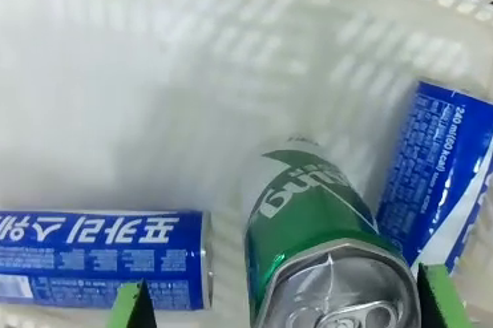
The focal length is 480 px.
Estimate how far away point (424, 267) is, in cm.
13.7
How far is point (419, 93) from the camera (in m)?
0.230
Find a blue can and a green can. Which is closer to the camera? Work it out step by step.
Blue can: pixel (84, 259), depth ≈ 21.6 cm
Green can: pixel (320, 262), depth ≈ 12.8 cm
Depths: 12.8 < 21.6
Closer to the camera: green can
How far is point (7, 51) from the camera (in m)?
0.237
